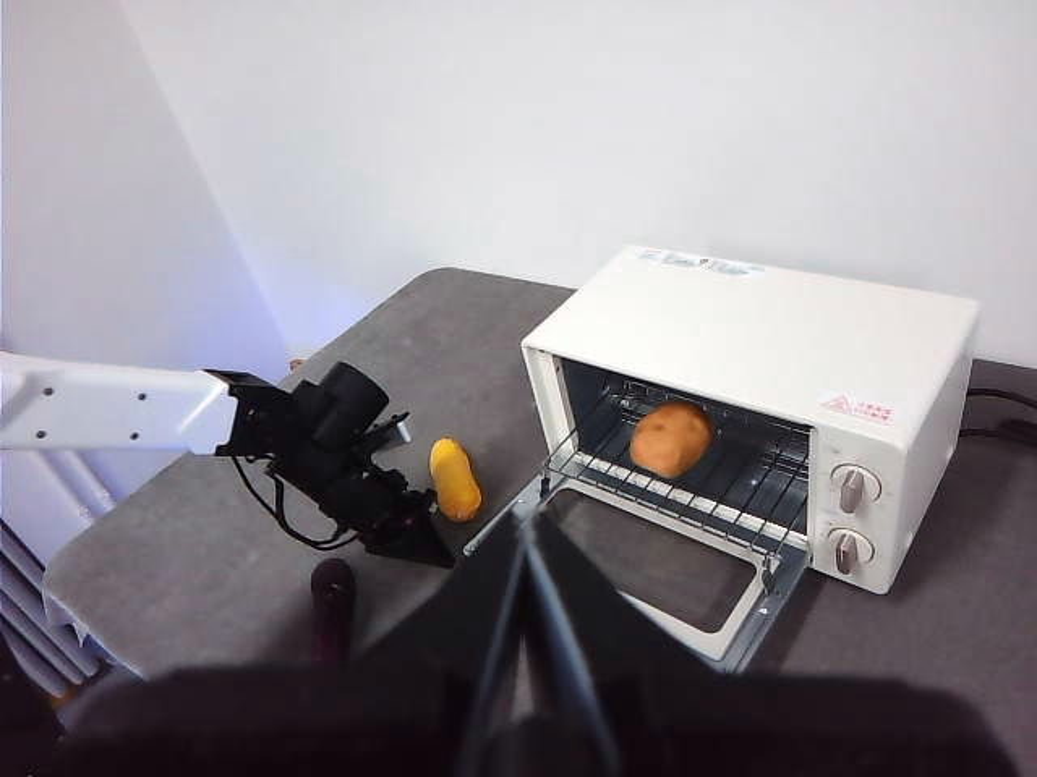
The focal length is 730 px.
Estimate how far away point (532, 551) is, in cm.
11.0
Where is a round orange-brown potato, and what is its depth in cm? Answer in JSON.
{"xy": [671, 441], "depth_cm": 67.7}
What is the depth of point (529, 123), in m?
1.045
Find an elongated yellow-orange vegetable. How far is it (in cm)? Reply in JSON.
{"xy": [459, 494], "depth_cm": 81.6}
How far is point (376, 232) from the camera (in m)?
1.379
